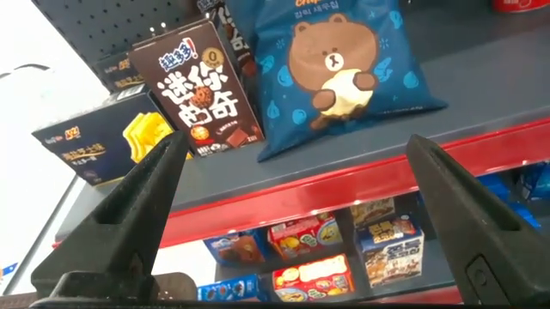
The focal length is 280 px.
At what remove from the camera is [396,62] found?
0.258 metres

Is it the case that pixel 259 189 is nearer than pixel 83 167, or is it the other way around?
pixel 259 189

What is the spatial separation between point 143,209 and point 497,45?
1.388 ft

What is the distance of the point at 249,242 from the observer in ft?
2.057

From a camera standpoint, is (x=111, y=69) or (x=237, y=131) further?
(x=111, y=69)

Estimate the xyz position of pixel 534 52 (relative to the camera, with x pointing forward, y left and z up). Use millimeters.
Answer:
(311, -282, 116)

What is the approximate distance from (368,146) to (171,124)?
0.218 meters

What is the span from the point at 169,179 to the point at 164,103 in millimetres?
220

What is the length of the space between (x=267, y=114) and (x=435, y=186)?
21.0cm

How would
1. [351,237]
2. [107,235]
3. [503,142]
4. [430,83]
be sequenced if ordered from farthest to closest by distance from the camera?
[351,237]
[430,83]
[503,142]
[107,235]

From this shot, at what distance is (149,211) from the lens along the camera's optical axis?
0.294 feet

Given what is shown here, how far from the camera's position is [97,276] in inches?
2.55

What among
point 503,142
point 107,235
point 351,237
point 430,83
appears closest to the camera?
point 107,235

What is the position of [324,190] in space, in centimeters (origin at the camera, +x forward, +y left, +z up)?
(28.6, -4.8, -3.2)

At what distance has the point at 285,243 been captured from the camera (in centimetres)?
61.7

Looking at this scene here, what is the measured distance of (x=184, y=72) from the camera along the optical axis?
27.6 cm

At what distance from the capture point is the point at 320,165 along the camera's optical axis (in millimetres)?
287

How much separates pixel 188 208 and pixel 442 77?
0.325 m

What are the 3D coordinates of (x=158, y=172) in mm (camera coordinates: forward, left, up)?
(97, 41, -5)

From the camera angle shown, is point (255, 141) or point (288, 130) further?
point (255, 141)

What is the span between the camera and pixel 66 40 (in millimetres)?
450

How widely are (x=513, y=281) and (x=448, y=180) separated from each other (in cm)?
3.5

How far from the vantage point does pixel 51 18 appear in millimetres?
428
